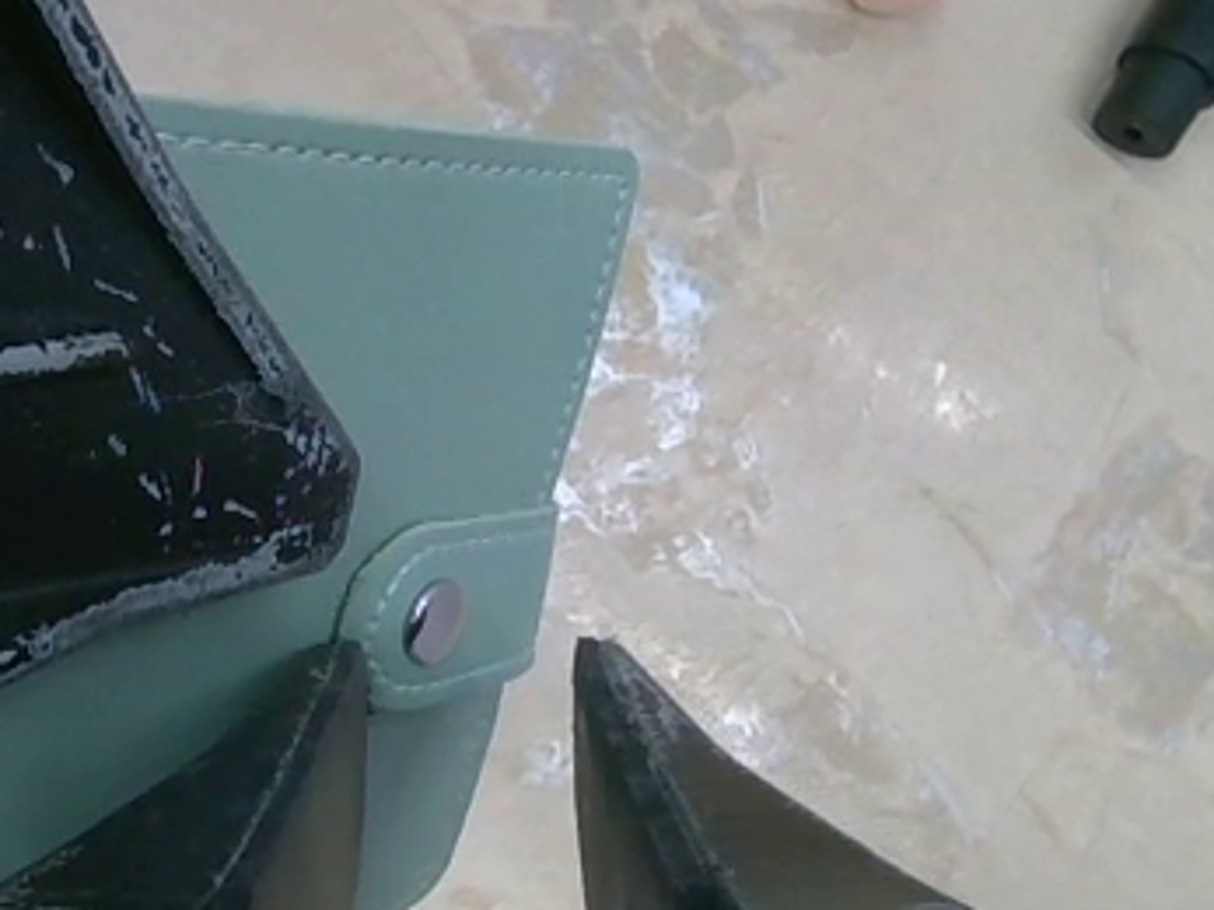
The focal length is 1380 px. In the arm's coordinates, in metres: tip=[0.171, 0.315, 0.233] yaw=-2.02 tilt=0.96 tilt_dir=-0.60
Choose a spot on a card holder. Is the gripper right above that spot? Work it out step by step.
Card holder: at (383, 316)
Going straight down, the gripper lands at: (454, 670)
Error right in the image ~ -0.012 m
Error up in the image ~ 0.036 m
Image right, in the arm's axes = (cos(yaw), sin(yaw)) = (cos(-2.02), sin(-2.02)) = (-0.434, -0.901)
Image up, in the arm's axes = (-sin(yaw), cos(yaw)) = (0.901, -0.434)
Move = error right * image right + error up * image up = -0.012 * (-0.434, -0.901) + 0.036 * (0.901, -0.434) = (0.038, -0.005) m
Goal = tip + move = (0.171, 0.315) + (0.038, -0.005) = (0.209, 0.310) m
Distance to move = sqrt(0.038**2 + (-0.005)**2) = 0.038 m
Lined up (within 0.02 m)? 0.038 >= 0.02, so no
